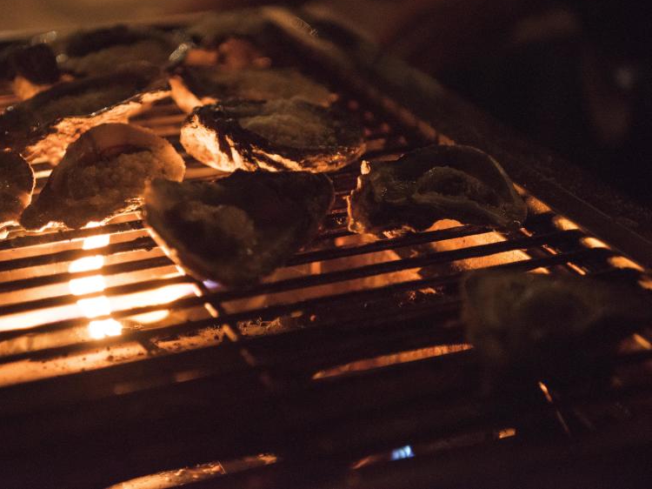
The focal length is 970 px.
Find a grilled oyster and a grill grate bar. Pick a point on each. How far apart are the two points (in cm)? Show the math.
Grilled oyster: pixel (236, 221), depth ≈ 46.7 cm
Grill grate bar: pixel (248, 316), depth ≈ 44.8 cm
Difference in the image plane ≈ 4.4 cm
Depth difference = 46.7 - 44.8 = 1.9 cm
Distance = sqrt(difference in the image plane^2 + depth difference^2) = sqrt(4.4^2 + 1.9^2) = 4.8 cm
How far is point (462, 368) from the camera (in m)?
0.422
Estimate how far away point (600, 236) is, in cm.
47.4
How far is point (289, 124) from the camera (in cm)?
54.9
